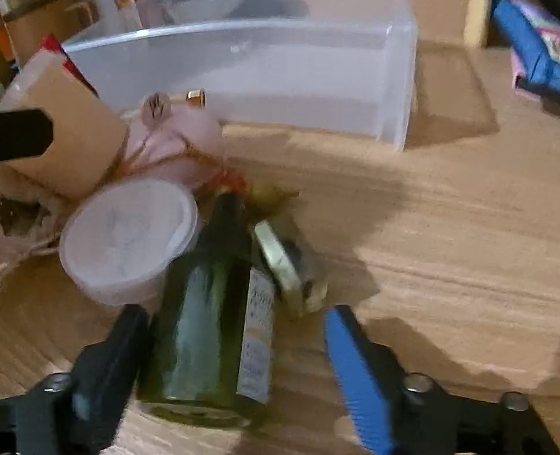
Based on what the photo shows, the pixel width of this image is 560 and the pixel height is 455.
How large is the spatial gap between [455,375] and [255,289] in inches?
3.35

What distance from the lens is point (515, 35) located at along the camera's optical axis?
23.2 centimetres

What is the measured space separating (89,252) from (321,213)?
0.110m

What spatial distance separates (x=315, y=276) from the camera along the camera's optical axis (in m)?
0.134

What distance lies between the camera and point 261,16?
0.308m

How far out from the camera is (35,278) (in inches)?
6.30

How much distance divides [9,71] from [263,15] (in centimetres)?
40.4

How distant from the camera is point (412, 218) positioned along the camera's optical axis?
0.171 metres

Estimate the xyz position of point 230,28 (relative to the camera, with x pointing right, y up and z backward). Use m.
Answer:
(-0.025, 0.112, -0.178)

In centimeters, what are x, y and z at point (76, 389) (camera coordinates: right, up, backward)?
(-4.5, -3.8, -6.6)

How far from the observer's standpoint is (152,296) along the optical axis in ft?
0.427

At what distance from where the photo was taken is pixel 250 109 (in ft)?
0.741

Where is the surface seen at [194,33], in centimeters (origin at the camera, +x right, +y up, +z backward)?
(-4.8, 11.6, -18.6)

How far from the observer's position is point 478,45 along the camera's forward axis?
1.049ft

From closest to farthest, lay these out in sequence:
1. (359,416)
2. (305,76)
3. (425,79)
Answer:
(359,416) < (305,76) < (425,79)

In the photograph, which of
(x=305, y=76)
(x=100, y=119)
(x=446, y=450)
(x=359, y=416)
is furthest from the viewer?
(x=305, y=76)

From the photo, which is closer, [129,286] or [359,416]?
[359,416]

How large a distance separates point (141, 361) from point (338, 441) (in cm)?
7.1

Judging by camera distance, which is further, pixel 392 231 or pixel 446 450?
pixel 392 231

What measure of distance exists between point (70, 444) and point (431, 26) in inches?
18.92

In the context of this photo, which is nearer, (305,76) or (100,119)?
(100,119)

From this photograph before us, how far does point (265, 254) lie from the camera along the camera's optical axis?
5.21 inches

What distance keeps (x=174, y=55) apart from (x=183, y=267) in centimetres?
15.7
